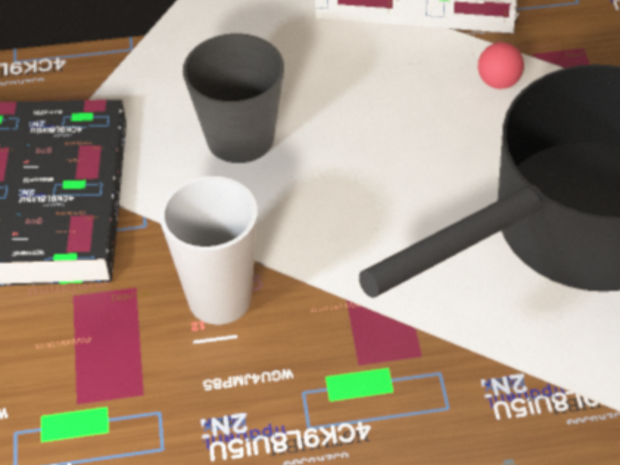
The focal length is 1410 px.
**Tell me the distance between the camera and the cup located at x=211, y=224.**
111 cm

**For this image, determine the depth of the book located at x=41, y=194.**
117 cm

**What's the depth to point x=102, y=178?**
118 cm

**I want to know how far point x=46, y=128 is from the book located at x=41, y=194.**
7 cm

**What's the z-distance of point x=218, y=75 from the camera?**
123 cm

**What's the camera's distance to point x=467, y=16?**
132 cm

